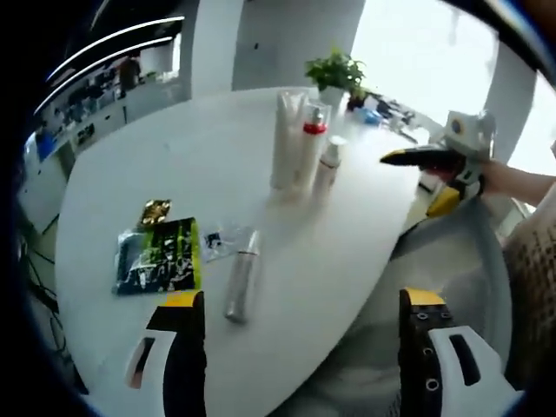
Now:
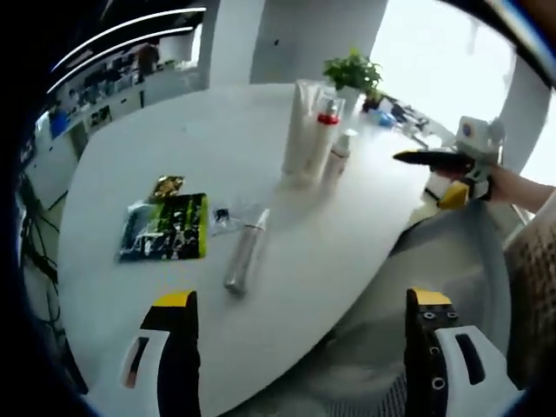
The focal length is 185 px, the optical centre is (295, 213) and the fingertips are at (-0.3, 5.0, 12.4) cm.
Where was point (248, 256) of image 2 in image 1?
[244, 284]
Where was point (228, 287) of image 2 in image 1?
[228, 317]
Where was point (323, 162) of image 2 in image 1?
[313, 173]
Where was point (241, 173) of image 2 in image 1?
[229, 191]
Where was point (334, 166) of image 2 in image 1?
[325, 177]
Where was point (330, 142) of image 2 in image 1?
[318, 152]
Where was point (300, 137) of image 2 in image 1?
[286, 148]
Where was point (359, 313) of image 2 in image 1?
[364, 318]
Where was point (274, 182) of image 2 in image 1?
[263, 197]
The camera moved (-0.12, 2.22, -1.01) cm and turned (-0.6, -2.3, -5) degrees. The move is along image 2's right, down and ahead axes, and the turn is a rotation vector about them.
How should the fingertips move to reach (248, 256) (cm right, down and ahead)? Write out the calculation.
Same point in image 1: (244, 284)
Lens distortion: too large to triangulate
Depth by eye ~ 19.7 cm
Right of the camera ~ -5.3 cm
Down from the camera ~ 4.8 cm
From the fingertips = (right, down, depth) - fingertips = (-5.3, 4.8, 19.7) - (-0.3, 5.0, 12.4) = (-5.0, -0.2, 7.3) cm
If I closed now, would that point be between the fingertips? no
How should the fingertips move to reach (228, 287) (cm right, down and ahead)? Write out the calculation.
Same point in image 1: (228, 317)
Lens distortion: too large to triangulate
Depth by eye ~ 17.4 cm
Right of the camera ~ -7.0 cm
Down from the camera ~ 7.7 cm
From the fingertips = (right, down, depth) - fingertips = (-7.0, 7.7, 17.4) - (-0.3, 5.0, 12.4) = (-6.7, 2.7, 5.0) cm
If I closed now, would that point be between the fingertips? no
